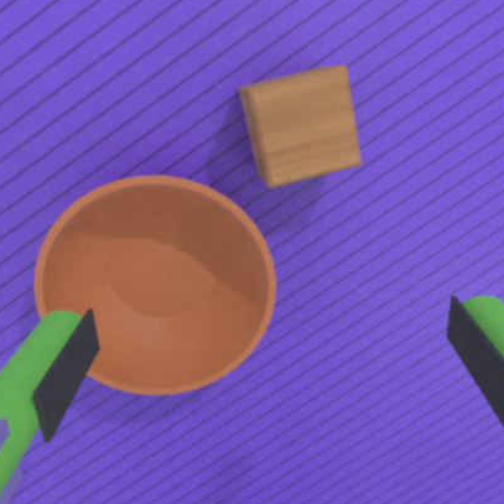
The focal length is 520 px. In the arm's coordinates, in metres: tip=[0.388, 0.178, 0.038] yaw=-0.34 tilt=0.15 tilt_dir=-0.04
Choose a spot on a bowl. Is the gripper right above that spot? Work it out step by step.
Bowl: pixel (160, 281)
Going straight down, the gripper lands at: (237, 225)
Error right in the image ≈ -0.034 m
Error up in the image ≈ -0.028 m
Image right, in the arm's axes = (cos(yaw), sin(yaw)) = (cos(-0.34), sin(-0.34)) = (0.943, -0.333)
Image up, in the arm's axes = (-sin(yaw), cos(yaw)) = (0.333, 0.943)
Move = error right × image right + error up × image up = -0.034 × (0.943, -0.333) + (-0.028) × (0.333, 0.943) = (-0.041, -0.015) m
Target = tip + move = (0.388, 0.178) + (-0.041, -0.015) = (0.347, 0.163) m
Distance to move = √((-0.041)² + (-0.015)²) = 0.044 m
Lined up (within 0.02 m)? 0.044 ≥ 0.02, so no
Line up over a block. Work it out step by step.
Block: pixel (301, 125)
Going straight down, the gripper lands at: (237, 225)
Error right in the image ≈ 0.024 m
Error up in the image ≈ 0.039 m
Image right, in the arm's axes = (cos(yaw), sin(yaw)) = (cos(-0.34), sin(-0.34)) = (0.943, -0.333)
Image up, in the arm's axes = (-sin(yaw), cos(yaw)) = (0.333, 0.943)
Move = error right × image right + error up × image up = 0.024 × (0.943, -0.333) + 0.039 × (0.333, 0.943) = (0.036, 0.029) m
Target = tip + move = (0.388, 0.178) + (0.036, 0.029) = (0.424, 0.207) m
Distance to move = √(0.036² + 0.029²) = 0.046 m
Lined up already (within 0.02 m)? 0.046 ≥ 0.02, so no
